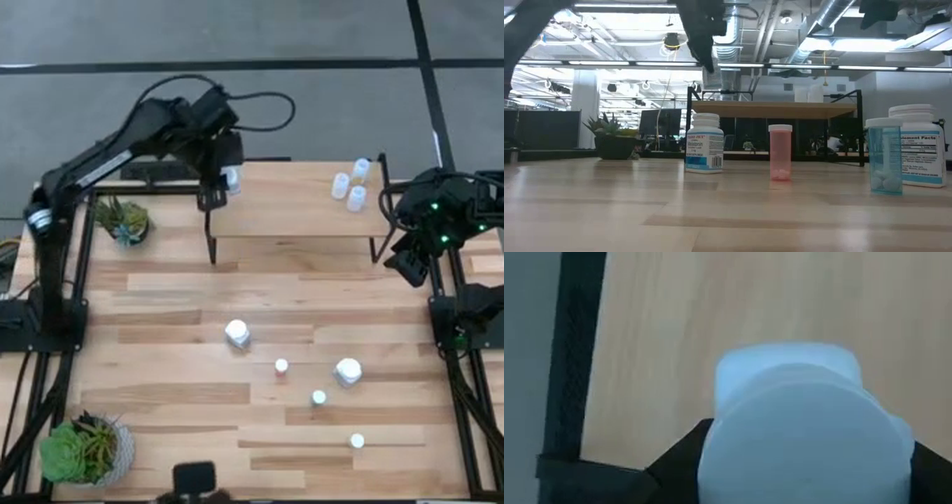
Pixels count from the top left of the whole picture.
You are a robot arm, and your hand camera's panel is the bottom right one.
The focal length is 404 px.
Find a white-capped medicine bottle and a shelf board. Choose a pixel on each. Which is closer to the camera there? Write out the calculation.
White-capped medicine bottle: at (804, 475), depth: about 7.2 cm
Shelf board: at (867, 252), depth: about 19.5 cm
Compare the depths: 7.2 < 19.5
Answer: white-capped medicine bottle
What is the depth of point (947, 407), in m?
0.324
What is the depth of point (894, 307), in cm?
19.2
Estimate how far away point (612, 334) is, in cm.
21.3
